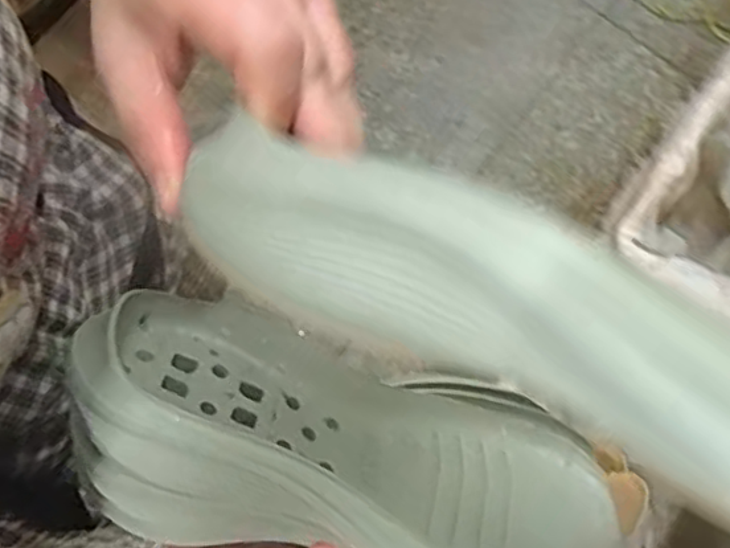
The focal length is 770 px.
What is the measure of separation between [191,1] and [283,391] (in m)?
0.223

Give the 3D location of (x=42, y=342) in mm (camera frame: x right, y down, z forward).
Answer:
(-172, 36, 412)

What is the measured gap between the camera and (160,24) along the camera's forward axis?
0.231m

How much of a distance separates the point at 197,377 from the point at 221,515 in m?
0.068

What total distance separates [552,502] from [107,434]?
24.1 centimetres

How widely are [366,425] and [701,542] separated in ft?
2.974

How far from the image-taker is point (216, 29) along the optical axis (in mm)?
212

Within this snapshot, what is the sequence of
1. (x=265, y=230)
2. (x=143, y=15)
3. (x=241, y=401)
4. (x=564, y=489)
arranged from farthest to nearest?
1. (x=564, y=489)
2. (x=241, y=401)
3. (x=143, y=15)
4. (x=265, y=230)

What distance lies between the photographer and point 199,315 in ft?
1.277

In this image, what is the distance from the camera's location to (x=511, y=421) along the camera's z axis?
46.0 centimetres

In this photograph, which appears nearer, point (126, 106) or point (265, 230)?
point (265, 230)

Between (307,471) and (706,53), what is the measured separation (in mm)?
1460

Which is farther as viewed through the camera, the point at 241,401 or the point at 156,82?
the point at 241,401

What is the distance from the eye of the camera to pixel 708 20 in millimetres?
1540

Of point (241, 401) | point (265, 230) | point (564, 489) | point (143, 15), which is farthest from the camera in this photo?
point (564, 489)

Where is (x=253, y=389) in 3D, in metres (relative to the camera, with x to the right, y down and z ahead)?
(-0.055, 0.057, 0.382)

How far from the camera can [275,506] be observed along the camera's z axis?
361 mm

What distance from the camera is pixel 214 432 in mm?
329

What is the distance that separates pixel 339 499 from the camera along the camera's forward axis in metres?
0.346

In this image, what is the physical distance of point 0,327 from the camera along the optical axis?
0.975ft

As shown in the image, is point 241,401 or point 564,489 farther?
point 564,489

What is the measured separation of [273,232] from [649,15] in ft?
5.027

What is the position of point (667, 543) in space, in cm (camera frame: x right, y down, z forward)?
(44.0, 39.2, 113.5)
